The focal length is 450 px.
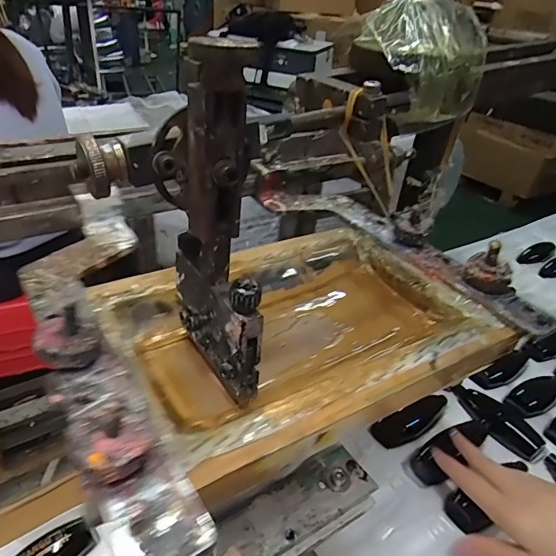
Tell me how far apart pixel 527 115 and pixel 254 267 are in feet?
1.377

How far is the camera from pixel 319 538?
0.863 feet

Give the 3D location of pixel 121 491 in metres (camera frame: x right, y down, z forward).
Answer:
(-0.062, 0.085, 0.176)

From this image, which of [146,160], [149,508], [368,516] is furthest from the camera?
[368,516]

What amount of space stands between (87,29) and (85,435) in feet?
6.956

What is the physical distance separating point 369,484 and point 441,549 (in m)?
0.172

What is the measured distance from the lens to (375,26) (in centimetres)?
30.5

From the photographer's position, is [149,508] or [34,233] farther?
[34,233]

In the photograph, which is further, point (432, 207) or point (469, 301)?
point (432, 207)

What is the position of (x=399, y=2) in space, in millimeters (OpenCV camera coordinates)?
(78, -177, 302)

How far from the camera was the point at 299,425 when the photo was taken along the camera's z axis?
0.725 feet

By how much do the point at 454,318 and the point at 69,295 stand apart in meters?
0.255

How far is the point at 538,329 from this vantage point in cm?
29.8

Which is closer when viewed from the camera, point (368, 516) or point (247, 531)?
point (247, 531)

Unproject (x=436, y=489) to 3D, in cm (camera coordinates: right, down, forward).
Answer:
(15.4, 20.6, 44.2)

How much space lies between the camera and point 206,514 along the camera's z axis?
0.172m

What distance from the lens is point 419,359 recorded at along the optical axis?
0.267 m

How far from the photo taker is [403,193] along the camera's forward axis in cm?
70.3

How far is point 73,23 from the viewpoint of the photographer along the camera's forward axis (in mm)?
1845

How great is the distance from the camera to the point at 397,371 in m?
0.258

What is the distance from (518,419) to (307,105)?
0.409 metres

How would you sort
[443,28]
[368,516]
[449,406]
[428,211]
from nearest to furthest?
[443,28]
[368,516]
[449,406]
[428,211]

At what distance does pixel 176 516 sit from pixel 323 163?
369 mm
